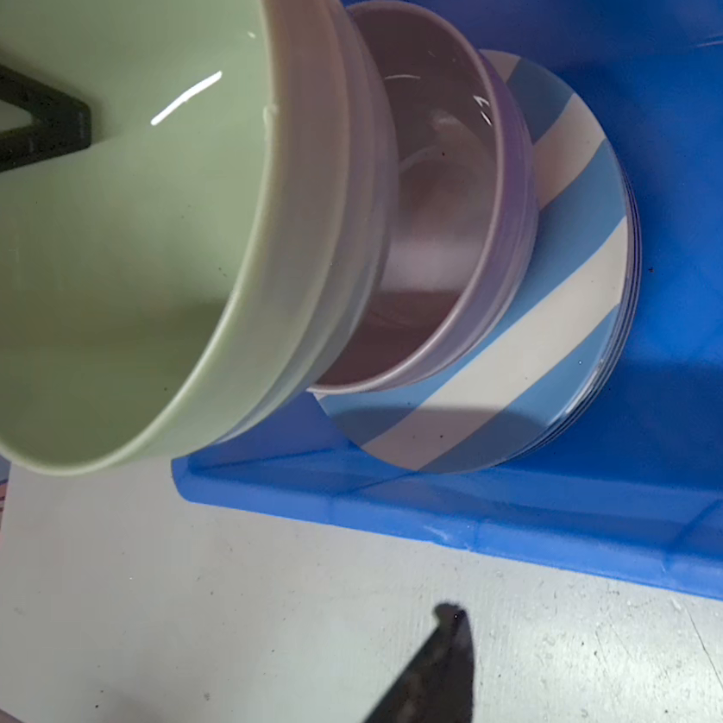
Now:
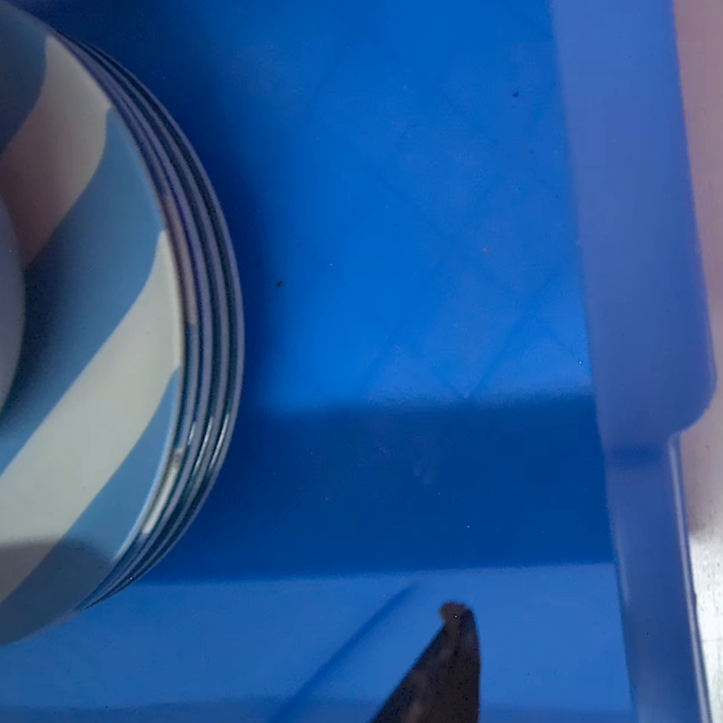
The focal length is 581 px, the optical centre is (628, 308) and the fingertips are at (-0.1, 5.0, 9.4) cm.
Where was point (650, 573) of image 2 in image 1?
out of view
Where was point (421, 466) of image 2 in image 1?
out of view
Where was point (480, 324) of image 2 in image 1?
out of view
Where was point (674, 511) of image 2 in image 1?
out of view
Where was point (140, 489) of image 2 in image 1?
[572, 382]
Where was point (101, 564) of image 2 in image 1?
[536, 428]
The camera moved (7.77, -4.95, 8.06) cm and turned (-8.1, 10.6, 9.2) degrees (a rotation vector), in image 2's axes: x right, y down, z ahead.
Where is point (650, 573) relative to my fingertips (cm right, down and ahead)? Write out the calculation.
Same point in image 1: out of view, so can't triangulate
Depth by eye ≈ 9.7 cm
Right of the camera ≈ 0.4 cm
Down from the camera ≈ 4.1 cm
From the fingertips = (right, down, depth) - fingertips = (0.4, 4.1, 9.7) - (-0.1, 5.0, 9.4) = (0.5, -0.9, 0.3) cm
Would the fingertips close on that exact spot? maybe
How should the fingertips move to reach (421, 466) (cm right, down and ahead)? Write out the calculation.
Same point in image 1: out of view, so can't triangulate
Depth by eye ≈ 20.5 cm
Right of the camera ≈ -7.3 cm
Down from the camera ≈ 5.2 cm
From the fingertips = (right, down, depth) - fingertips = (-7.3, 5.2, 20.5) - (-0.1, 5.0, 9.4) = (-7.2, 0.2, 11.1) cm
Would the fingertips close on that exact spot? no
